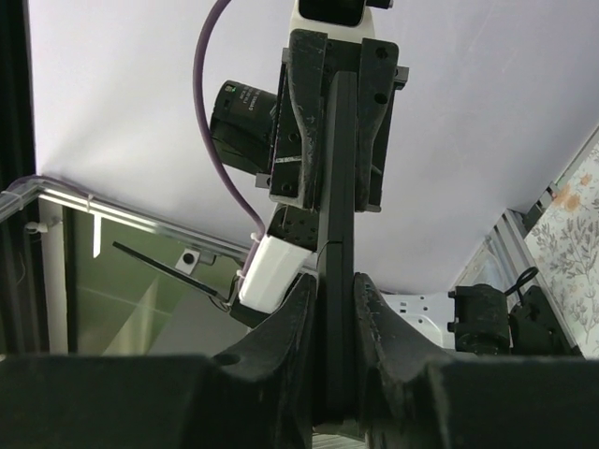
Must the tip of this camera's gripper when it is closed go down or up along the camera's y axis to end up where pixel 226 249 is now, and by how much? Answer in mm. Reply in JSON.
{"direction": "down", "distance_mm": 34}

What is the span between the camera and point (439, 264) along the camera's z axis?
0.855 m

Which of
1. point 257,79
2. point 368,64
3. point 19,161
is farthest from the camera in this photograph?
point 19,161

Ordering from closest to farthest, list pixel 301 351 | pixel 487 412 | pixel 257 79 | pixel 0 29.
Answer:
pixel 487 412
pixel 301 351
pixel 257 79
pixel 0 29

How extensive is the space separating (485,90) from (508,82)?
3.8cm

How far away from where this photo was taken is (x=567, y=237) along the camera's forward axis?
1.823 ft

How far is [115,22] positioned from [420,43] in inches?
19.58

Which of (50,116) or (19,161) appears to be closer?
(50,116)

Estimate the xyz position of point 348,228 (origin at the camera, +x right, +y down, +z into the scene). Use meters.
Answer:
(0.018, 0.001, 0.143)

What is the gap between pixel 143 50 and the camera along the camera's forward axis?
71.1 cm

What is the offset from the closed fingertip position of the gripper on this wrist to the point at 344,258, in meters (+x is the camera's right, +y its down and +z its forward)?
(0.002, -0.008, -0.013)

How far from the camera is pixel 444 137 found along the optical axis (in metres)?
0.700

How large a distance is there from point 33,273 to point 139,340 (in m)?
1.058

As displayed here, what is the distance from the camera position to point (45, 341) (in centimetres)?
356.0

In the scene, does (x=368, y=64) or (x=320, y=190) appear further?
(x=368, y=64)

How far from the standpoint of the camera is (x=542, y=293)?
1.853 ft

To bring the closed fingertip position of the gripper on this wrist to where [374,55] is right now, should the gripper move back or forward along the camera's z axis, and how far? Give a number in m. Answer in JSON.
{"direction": "forward", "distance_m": 0.082}

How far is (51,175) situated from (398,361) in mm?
989

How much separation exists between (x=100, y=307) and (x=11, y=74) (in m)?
2.039

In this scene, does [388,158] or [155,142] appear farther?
[155,142]

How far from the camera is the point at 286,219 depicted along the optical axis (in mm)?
390

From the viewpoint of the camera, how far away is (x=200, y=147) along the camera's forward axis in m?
0.795

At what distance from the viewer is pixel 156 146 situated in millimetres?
810

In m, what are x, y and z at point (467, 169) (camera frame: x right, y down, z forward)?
(0.312, -0.102, 0.724)

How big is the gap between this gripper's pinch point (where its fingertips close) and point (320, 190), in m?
0.041

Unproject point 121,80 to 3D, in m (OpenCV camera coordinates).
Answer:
(-0.313, -0.254, 0.748)

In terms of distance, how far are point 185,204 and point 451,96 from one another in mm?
564
